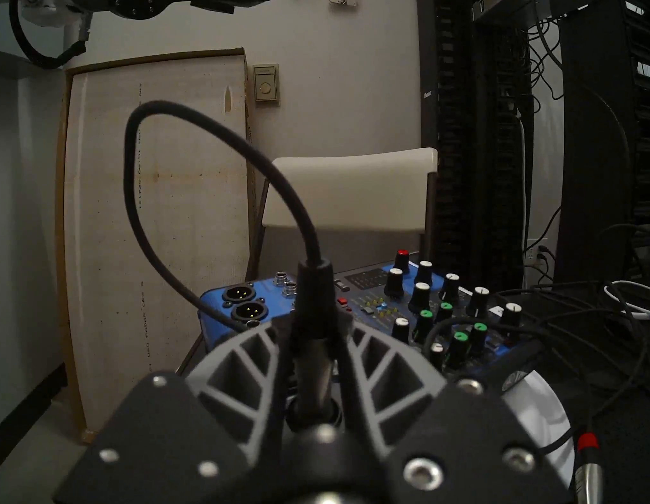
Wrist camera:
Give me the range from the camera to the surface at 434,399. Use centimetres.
roughly 7.2 cm
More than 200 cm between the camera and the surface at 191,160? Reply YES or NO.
NO
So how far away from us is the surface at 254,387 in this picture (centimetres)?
roughly 8.1 cm
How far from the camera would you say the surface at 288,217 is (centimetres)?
roughly 85.2 cm
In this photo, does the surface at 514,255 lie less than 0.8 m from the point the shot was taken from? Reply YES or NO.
NO
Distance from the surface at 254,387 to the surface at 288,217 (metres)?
roughly 0.787 m
